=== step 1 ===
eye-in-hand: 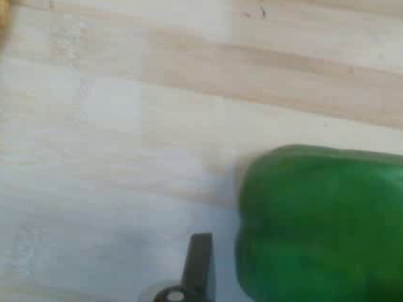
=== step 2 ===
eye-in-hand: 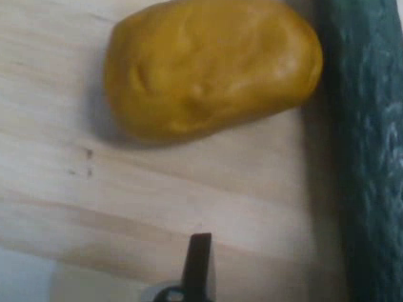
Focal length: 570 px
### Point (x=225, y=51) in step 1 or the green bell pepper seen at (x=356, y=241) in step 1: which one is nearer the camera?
The green bell pepper seen at (x=356, y=241) in step 1.

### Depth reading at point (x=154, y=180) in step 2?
Approx. 26.0cm.

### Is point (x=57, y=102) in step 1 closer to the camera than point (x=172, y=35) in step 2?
Nope.

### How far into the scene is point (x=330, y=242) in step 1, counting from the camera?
Approx. 16.9cm.

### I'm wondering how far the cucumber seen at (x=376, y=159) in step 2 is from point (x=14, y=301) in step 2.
Approx. 16.1cm.

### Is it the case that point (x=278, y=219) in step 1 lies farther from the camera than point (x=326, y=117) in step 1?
Nope.

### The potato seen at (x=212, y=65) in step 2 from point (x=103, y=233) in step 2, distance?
Approx. 9.0cm.

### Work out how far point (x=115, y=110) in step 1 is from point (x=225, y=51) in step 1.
Approx. 5.4cm.

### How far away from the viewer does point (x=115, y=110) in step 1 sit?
Approx. 25.2cm.

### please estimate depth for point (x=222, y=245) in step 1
Approx. 24.4cm.

